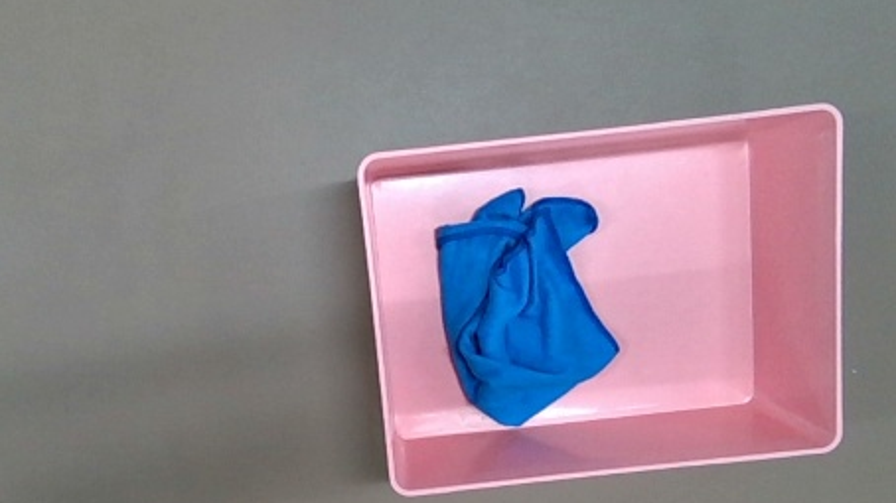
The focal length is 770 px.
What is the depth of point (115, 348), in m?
0.635
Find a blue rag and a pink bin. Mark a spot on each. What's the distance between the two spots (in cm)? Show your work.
Blue rag: at (525, 338), depth ≈ 59.6 cm
Pink bin: at (711, 261), depth ≈ 61.2 cm
Offset across the image ≈ 16.6 cm
Depth offset = 61.2 − 59.6 = 1.6 cm
Distance = √(offset across the image² + depth offset²) = √(16.6² + 1.6²) = 16.7 cm
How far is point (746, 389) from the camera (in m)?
0.629
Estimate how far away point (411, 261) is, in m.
0.617
